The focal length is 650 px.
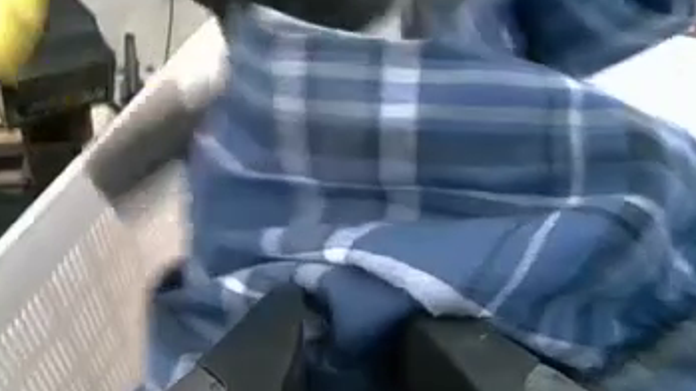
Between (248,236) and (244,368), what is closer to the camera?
(244,368)

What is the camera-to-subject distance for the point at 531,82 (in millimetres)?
104

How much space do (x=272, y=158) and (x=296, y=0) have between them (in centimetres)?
3.5

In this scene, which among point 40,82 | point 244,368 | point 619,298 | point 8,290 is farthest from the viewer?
point 40,82

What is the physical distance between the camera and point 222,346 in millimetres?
78

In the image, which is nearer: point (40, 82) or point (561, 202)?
point (561, 202)

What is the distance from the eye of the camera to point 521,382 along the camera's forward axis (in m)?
0.072

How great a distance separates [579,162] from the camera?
0.343 ft

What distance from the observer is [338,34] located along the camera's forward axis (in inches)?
4.23

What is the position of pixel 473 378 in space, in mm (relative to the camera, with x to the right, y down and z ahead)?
(14, 21, 75)

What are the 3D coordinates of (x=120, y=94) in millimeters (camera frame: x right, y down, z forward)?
(-177, -78, 484)

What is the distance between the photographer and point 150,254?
0.309 meters

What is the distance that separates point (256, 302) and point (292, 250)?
0.010 meters

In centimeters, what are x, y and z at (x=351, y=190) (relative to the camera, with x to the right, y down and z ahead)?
(0.0, -0.1, 10.8)

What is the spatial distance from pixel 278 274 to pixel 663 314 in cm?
6.1

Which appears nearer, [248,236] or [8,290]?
[248,236]

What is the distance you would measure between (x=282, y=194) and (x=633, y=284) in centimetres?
5.6

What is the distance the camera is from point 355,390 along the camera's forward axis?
0.100 meters

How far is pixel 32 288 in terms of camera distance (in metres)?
0.233

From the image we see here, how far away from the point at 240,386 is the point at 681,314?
2.96 inches

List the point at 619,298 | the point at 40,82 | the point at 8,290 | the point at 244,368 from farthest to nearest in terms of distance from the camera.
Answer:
the point at 40,82 > the point at 8,290 > the point at 619,298 > the point at 244,368

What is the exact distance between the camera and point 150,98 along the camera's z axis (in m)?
0.295

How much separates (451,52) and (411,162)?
1.9cm
